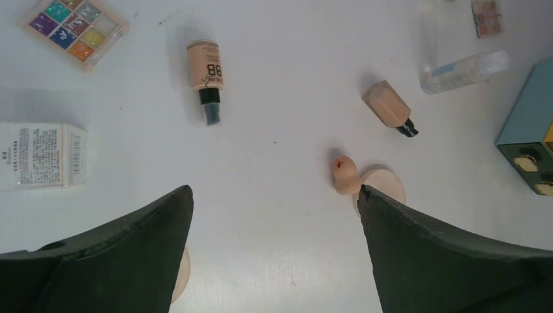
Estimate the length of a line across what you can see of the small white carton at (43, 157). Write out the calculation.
True size ≈ 5.4 cm
Edges: (43, 124), (43, 187)
Apparent size = 187 − 124 = 63 px
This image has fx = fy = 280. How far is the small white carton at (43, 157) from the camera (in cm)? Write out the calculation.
Distance = focal length × true size ÷ apparent size = 280 × 5.4 ÷ 63 = 24.0 cm
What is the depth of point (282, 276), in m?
0.371
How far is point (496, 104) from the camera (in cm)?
54.0
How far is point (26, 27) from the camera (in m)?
0.279
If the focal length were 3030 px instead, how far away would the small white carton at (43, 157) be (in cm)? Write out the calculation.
Distance = focal length × true size ÷ apparent size = 3030 × 5.4 ÷ 63 = 259.7 cm
